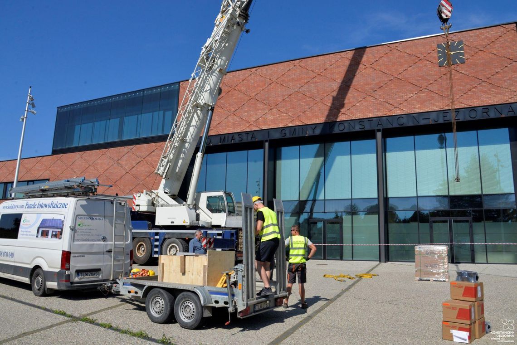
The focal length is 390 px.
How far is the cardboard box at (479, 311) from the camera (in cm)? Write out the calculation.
Edges: (478, 300), (479, 319)
True size ≈ 29.0 cm
Apparent size = √((479 - 478)² + (319 - 300)²) = 19 px
Distance = focal length · true size / apparent size = 390 · 29.0 / 19 = 595.3 cm
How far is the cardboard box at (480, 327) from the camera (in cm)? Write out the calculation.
Edges: (479, 319), (480, 337)
True size ≈ 28.7 cm
Apparent size = √((480 - 479)² + (337 - 319)²) = 18 px
Distance = focal length · true size / apparent size = 390 · 28.7 / 18 = 621.8 cm
